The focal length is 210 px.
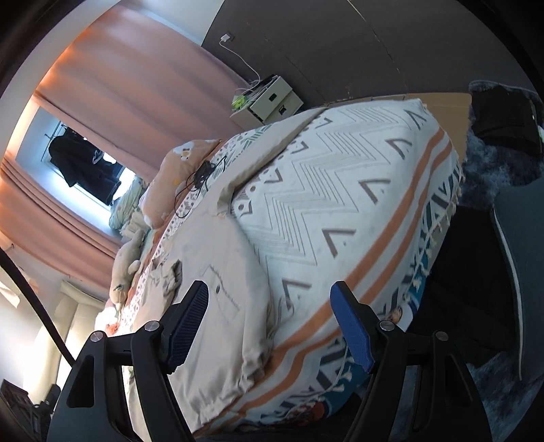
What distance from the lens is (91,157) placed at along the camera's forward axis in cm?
140.4

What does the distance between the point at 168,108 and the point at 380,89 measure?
1507 mm

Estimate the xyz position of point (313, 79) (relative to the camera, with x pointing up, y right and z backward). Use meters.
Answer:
(1.010, 0.293, -1.168)

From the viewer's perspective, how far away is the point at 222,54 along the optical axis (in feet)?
4.493

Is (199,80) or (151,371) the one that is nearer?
(151,371)

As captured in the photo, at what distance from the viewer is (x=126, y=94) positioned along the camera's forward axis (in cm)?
115.7

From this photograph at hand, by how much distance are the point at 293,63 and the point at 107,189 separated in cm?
190.2

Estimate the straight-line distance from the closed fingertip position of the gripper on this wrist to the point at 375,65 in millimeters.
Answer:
1252

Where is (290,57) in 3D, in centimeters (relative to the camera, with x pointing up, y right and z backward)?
(114.3, 13.6, -108.7)

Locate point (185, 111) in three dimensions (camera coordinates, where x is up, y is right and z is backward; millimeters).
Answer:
(934, -666, -1427)

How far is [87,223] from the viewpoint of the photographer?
128.6 cm

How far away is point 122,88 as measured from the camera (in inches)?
44.17

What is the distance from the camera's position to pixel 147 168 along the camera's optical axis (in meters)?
1.414

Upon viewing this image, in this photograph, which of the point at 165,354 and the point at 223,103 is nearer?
the point at 165,354

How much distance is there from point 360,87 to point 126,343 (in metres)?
1.433

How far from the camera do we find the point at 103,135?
3.821 ft

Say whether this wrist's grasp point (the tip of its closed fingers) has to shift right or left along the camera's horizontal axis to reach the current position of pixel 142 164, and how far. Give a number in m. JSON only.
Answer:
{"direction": "left", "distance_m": 0.981}

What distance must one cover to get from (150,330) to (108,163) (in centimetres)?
222.2

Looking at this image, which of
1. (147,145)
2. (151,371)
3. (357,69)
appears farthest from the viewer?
(147,145)

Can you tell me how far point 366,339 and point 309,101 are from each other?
170.5cm

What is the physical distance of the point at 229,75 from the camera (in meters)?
1.496

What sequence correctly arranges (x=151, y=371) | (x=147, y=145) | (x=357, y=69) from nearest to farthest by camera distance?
(x=151, y=371)
(x=357, y=69)
(x=147, y=145)

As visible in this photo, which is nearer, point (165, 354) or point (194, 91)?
point (165, 354)

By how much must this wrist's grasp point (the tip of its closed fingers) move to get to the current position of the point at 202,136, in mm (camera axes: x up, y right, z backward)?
(775, -534, -1410)

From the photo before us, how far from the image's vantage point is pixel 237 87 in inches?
61.05

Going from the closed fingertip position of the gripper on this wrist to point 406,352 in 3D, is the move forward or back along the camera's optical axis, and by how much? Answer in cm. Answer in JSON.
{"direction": "back", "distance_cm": 7.5}

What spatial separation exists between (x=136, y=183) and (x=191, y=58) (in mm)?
1192
